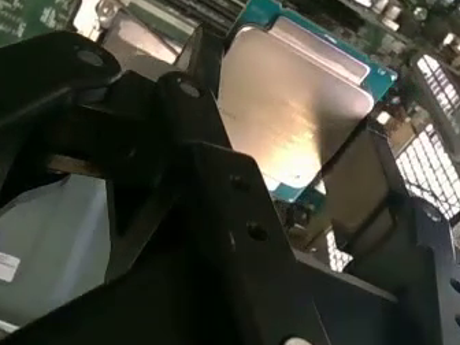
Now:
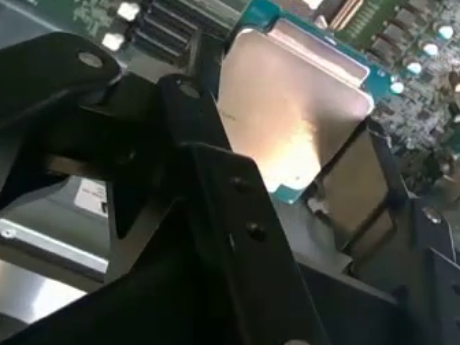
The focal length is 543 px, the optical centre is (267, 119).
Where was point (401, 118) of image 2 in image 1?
hidden
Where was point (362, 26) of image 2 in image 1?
hidden
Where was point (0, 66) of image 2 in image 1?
on the gripper
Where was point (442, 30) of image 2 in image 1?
hidden
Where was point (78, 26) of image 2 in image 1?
out of view
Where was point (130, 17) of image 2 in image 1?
hidden
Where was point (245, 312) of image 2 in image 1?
on the gripper
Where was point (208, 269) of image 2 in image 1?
on the gripper
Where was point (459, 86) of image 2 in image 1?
hidden
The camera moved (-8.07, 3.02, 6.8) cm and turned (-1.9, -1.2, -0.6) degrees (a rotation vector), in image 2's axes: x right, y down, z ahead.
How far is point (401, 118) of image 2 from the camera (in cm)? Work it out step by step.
Same point in image 1: hidden, so can't triangulate
Depth by eye ≈ 33.5 cm
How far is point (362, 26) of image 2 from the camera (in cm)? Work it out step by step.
Same point in image 1: hidden, so can't triangulate
Depth by eye ≈ 30.1 cm
